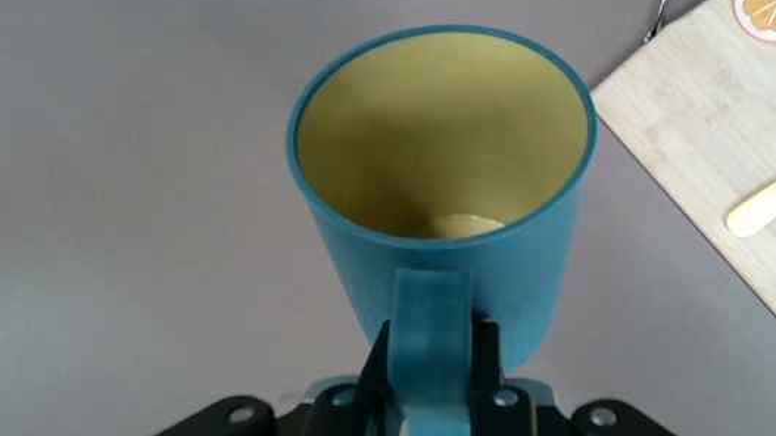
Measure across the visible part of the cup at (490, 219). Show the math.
Physical size ≈ 6.5 cm
Endpoints: (344, 282), (582, 180)
Size in the image = sqrt((582 - 344)^2 + (282 - 180)^2) = 259 px
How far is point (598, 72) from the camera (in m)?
0.43
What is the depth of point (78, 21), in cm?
46.3
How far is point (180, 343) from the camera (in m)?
0.49
